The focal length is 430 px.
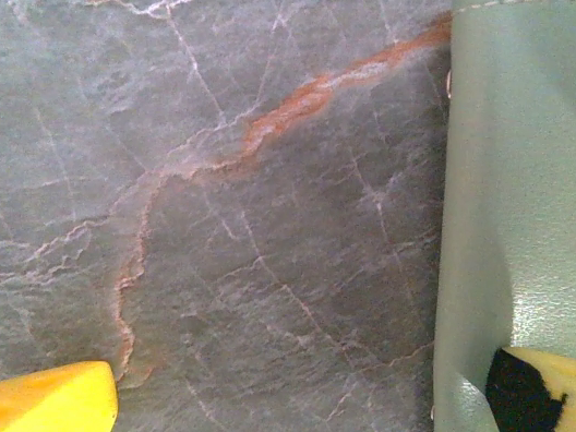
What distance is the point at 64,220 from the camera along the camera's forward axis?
0.088 m

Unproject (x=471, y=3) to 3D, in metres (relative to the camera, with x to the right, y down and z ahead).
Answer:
(0.034, -0.039, 0.077)

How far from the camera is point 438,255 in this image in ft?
0.310

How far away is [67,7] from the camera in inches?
3.17

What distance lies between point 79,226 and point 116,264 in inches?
0.42

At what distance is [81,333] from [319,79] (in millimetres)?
74

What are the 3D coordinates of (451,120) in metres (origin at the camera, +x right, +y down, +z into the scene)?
(0.033, -0.019, 0.085)

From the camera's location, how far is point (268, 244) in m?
0.092

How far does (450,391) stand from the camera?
97 mm

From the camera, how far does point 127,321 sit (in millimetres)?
93

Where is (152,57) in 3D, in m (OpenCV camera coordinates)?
(-0.026, -0.031, 0.083)

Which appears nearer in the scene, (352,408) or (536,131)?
(536,131)

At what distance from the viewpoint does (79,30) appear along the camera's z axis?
8.1 cm

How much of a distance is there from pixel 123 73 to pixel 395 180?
59mm

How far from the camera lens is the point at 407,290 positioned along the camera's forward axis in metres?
0.096

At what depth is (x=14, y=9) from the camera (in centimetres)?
8.0

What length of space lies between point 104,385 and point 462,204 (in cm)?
8.3

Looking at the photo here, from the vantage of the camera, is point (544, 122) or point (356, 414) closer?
point (544, 122)

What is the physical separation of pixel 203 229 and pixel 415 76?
54 millimetres

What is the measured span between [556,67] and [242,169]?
0.062 metres
